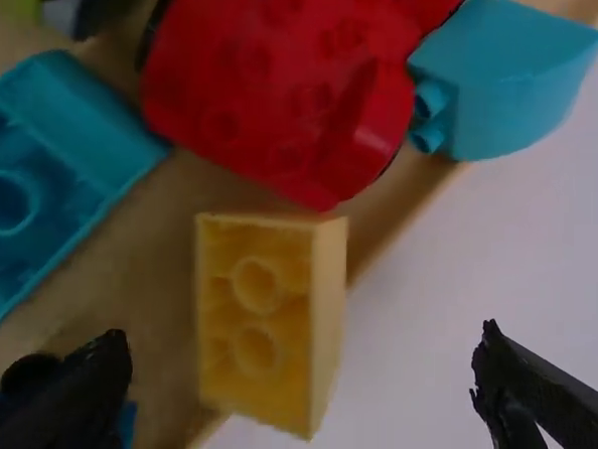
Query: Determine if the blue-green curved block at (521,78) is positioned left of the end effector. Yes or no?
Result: no
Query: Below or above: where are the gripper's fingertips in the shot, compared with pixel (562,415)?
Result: above
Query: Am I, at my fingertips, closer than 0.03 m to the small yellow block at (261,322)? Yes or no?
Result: yes
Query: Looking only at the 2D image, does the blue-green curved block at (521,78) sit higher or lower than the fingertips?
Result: higher
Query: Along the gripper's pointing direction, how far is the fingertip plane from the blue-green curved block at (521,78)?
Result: 0.9 in
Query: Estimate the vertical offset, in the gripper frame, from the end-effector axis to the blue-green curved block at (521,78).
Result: 2.4 in up
